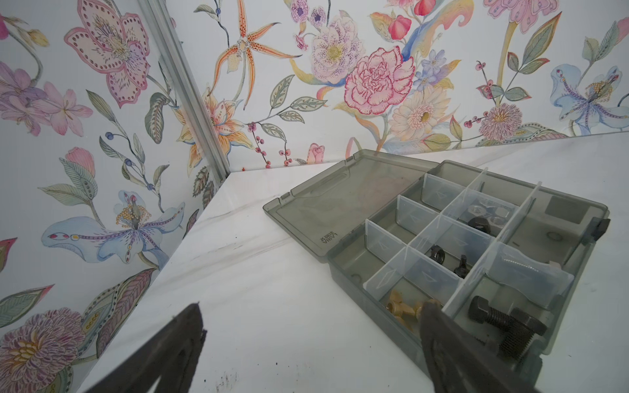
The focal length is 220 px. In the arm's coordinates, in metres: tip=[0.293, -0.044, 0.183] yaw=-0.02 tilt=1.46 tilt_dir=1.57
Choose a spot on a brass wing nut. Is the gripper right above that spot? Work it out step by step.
Brass wing nut: pixel (404, 307)
Spot straight below the gripper: below the image
Gap right in the image ~ 0.085 m
Gap up in the image ~ 0.091 m
Image right, in the arm's axes = (cos(yaw), sin(yaw)) = (cos(-0.02), sin(-0.02)) = (1.000, -0.020)
Image up, in the arm's axes = (-sin(yaw), cos(yaw)) = (0.020, 1.000)
Move = gap right * image right + gap up * image up = 0.085 * (1.000, -0.020) + 0.091 * (0.020, 1.000) = (0.087, 0.089) m
Goal = tip + move = (0.293, -0.044) + (0.087, 0.089) = (0.380, 0.045) m
Length of the move = sqrt(0.087**2 + 0.089**2) = 0.124 m
Lined up (within 0.02 m)? 0.124 >= 0.02, so no
